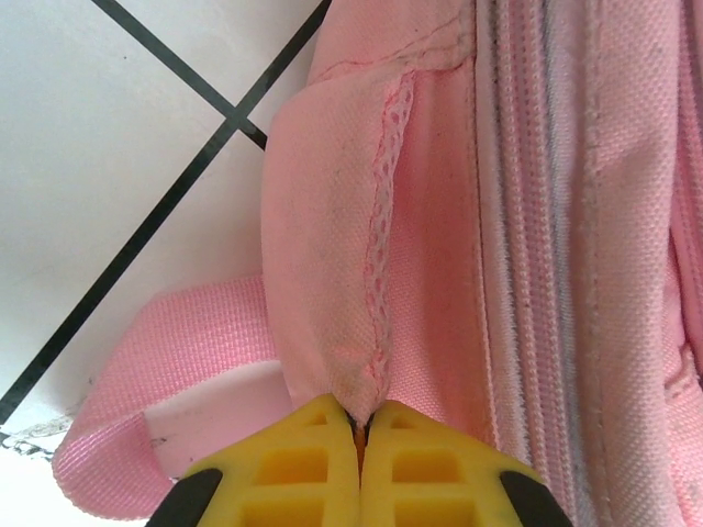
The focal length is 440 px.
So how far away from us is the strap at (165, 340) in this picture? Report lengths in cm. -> Depth: 11.5 cm.
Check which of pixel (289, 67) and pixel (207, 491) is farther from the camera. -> Pixel (289, 67) is the more distant one.
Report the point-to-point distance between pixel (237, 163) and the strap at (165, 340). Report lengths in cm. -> 5.2 cm
